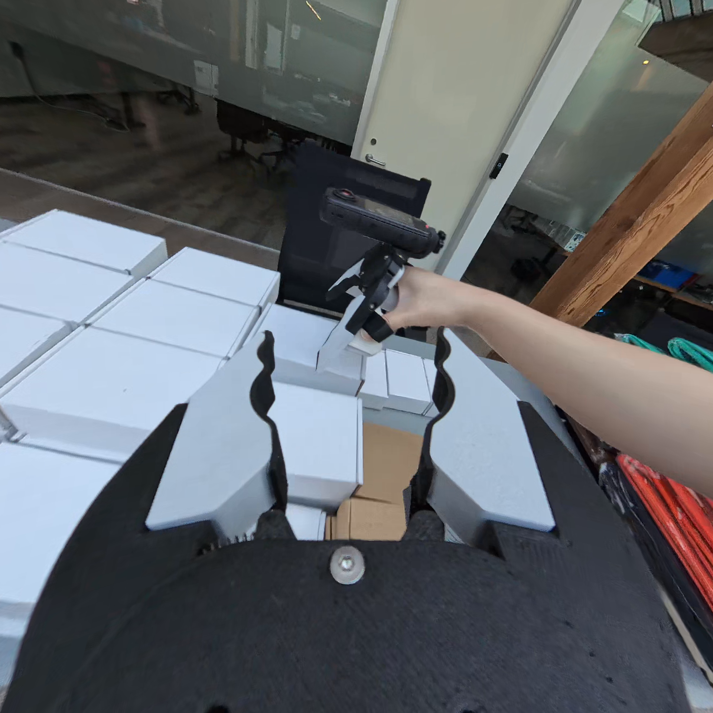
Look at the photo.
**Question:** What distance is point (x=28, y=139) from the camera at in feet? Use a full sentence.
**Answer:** Point (x=28, y=139) appears at a camera distance of 9.1 ft.

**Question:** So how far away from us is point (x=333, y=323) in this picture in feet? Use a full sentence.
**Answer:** The depth of point (x=333, y=323) is 1.5 ft.

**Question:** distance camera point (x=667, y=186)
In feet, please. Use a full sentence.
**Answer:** Along the camera's viewing axis, point (x=667, y=186) is 3.2 ft out.

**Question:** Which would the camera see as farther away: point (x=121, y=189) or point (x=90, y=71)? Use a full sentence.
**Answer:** From the camera's viewpoint, the farther of point (x=121, y=189) and point (x=90, y=71) is point (x=90, y=71).

